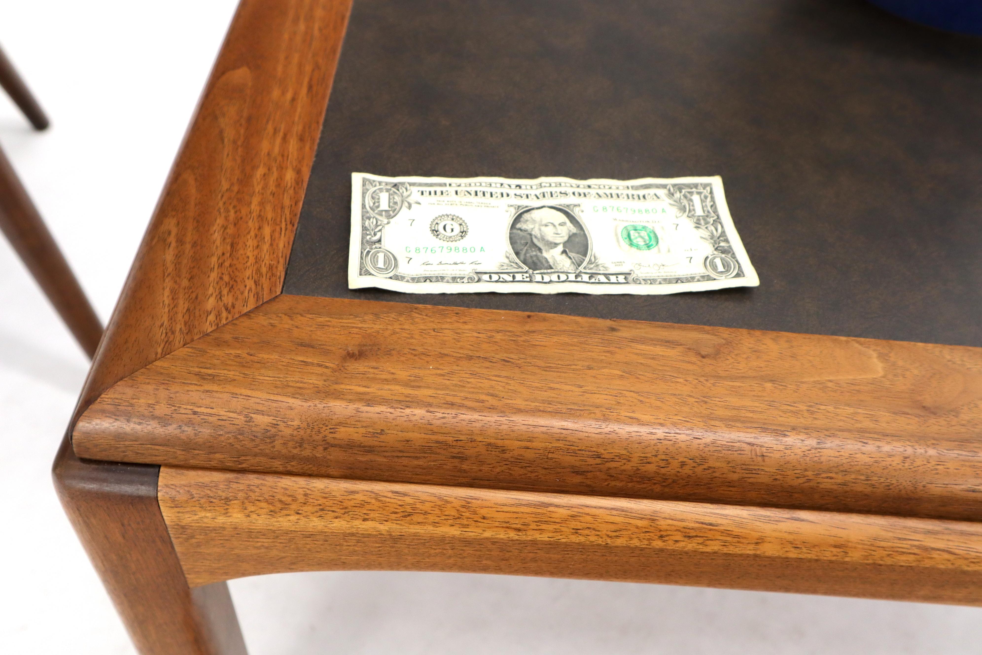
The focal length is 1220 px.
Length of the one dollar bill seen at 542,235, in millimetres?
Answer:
155 mm.
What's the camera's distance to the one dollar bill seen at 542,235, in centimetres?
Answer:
48.7 cm.
